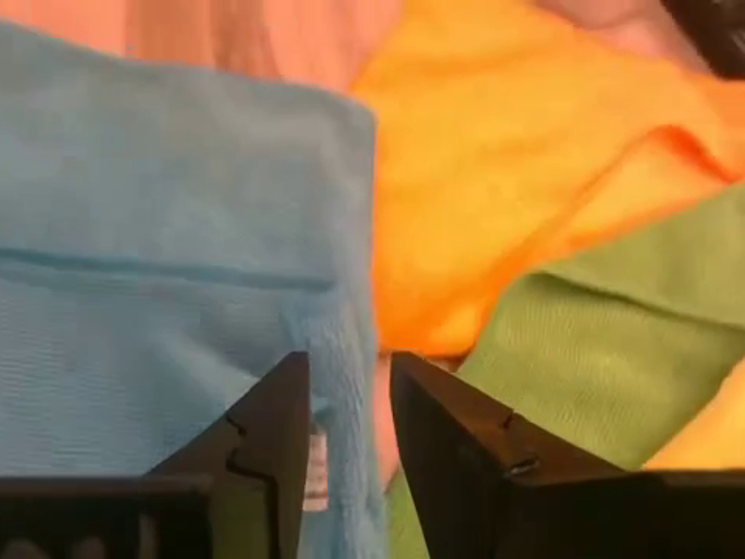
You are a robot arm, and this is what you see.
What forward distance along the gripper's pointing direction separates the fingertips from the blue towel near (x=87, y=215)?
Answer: 0.095 m.
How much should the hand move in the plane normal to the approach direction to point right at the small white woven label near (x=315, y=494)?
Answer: 0.006 m to the left and 0.060 m down, roughly.
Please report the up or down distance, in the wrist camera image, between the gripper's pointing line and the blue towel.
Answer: You need 0.011 m up.
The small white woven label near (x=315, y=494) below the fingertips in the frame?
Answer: Yes.
